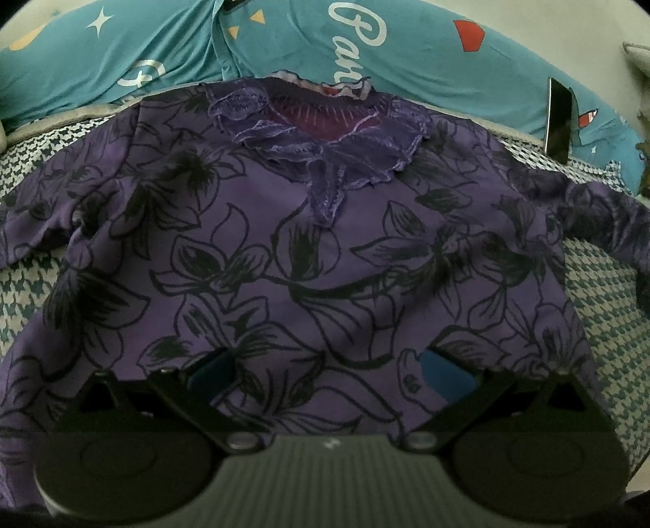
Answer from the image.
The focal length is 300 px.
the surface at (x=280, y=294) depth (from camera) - 18cm.
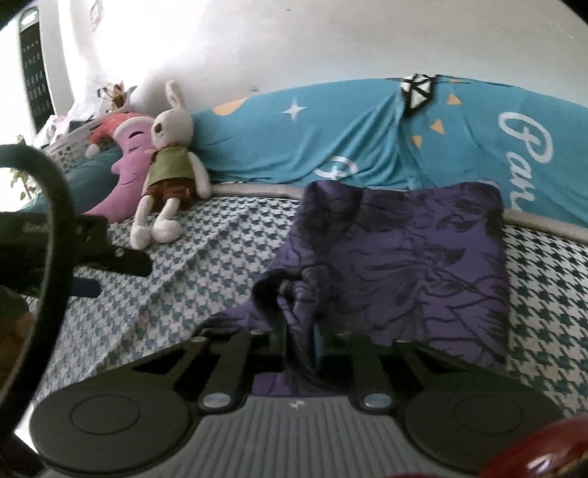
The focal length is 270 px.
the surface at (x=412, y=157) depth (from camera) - 34cm.
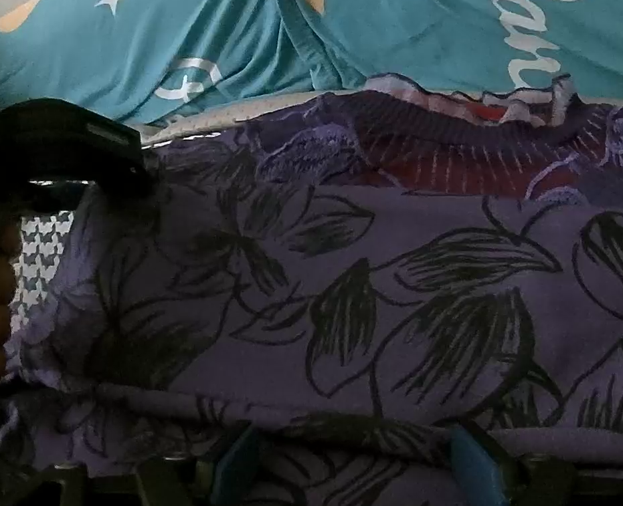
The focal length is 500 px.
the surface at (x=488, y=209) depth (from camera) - 21cm.
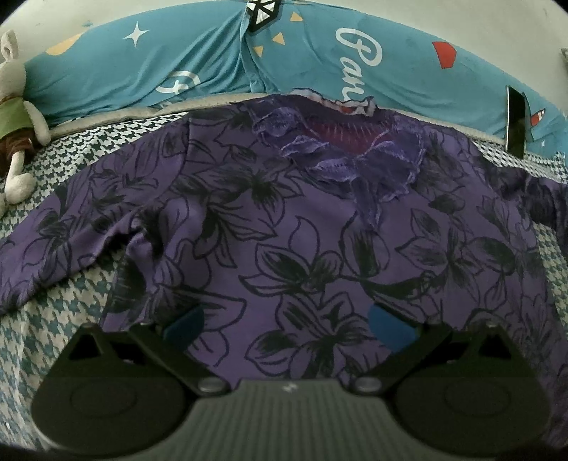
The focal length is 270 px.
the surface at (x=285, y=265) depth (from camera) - 21cm.
